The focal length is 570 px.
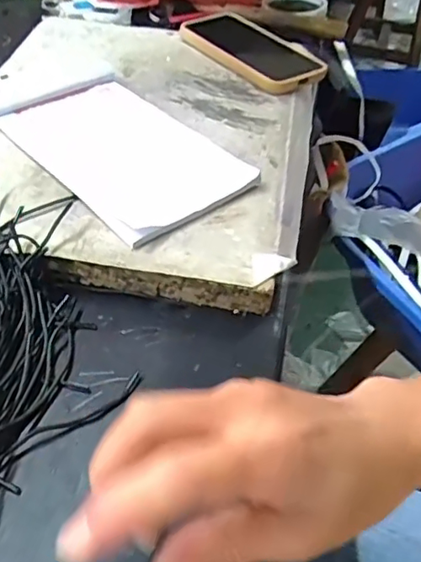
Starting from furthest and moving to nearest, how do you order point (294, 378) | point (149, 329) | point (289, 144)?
point (294, 378) > point (289, 144) > point (149, 329)

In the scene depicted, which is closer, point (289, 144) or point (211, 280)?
point (211, 280)

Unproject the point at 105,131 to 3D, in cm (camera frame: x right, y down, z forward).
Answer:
(-10.3, -14.5, 55.6)

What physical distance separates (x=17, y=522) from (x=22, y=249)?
0.182 m

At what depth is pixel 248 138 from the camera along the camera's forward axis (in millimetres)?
521

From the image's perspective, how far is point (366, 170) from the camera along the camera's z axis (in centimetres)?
70.9

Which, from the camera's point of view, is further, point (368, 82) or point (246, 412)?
point (368, 82)

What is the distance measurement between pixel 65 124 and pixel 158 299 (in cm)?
24.4

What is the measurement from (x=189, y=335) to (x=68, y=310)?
3.30 inches

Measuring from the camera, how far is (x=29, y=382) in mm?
336

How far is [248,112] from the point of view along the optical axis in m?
0.554

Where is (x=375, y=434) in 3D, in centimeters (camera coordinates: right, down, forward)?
(6.2, 5.9, 22.1)

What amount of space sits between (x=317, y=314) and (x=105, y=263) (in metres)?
1.054

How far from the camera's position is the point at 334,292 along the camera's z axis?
1340mm

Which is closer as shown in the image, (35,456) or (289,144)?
(35,456)

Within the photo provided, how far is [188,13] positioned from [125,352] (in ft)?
1.707

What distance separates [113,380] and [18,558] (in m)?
0.116

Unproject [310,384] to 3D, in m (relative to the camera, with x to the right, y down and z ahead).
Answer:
(0.210, 0.223, 1.230)

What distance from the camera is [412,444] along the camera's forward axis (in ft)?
0.740

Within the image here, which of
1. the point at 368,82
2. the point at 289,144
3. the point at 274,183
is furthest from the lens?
the point at 368,82

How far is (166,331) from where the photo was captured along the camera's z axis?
1.245ft

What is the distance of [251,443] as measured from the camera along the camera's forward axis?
184mm

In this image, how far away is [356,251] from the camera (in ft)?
1.970
